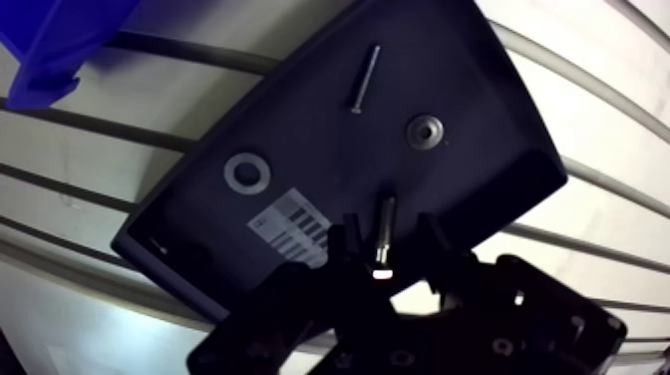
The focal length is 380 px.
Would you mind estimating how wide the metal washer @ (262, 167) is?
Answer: 23 mm
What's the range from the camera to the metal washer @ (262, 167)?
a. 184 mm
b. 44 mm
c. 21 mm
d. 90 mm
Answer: a.
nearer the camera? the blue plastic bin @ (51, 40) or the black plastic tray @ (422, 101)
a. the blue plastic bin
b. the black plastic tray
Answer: a.
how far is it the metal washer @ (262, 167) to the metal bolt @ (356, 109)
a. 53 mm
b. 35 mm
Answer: a.
